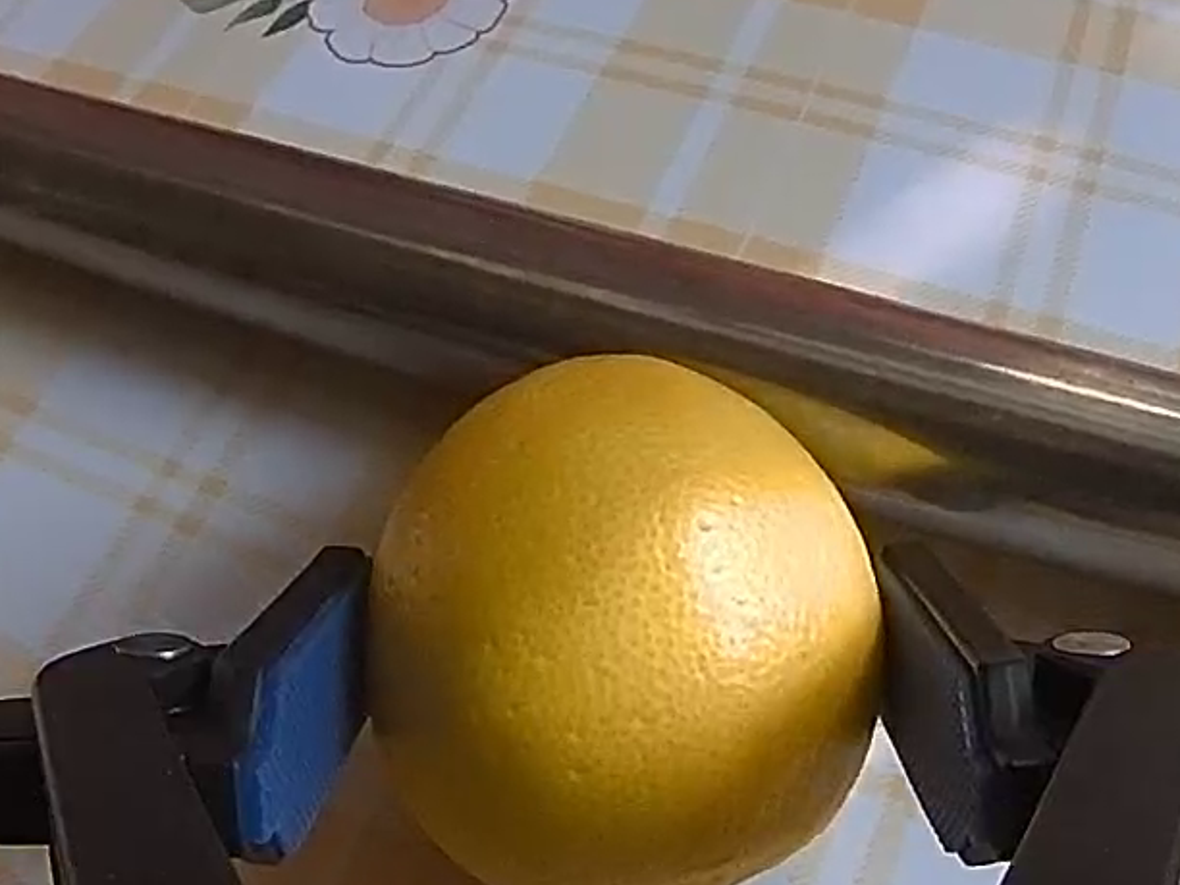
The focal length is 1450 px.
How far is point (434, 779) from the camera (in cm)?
11.8
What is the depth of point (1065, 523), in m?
0.168
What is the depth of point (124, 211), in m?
0.208
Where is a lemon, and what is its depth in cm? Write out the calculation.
Location: (619, 587)
Edge pixels: (369, 635), (878, 635)
Apparent size = 878 - 369 = 509 px
Physical size ≈ 4.4 cm
Distance from the camera = focal length · physical size / apparent size = 1450 · 4.4 / 509 = 12.5 cm
